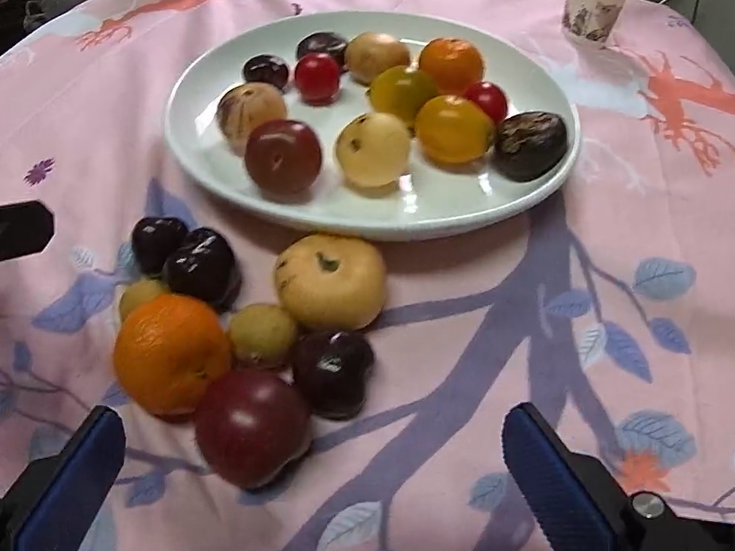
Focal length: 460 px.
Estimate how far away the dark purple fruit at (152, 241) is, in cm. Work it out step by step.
True size ≈ 2.6 cm
Edges: (137, 262), (172, 217)
Size in the image = sqrt((172 - 137)^2 + (262 - 217)^2) = 57 px
Depth = focal length * true size / size in the image = 460 * 2.6 / 57 = 21.0 cm
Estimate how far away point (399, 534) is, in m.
0.14
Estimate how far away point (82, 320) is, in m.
0.20
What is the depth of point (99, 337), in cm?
19.6
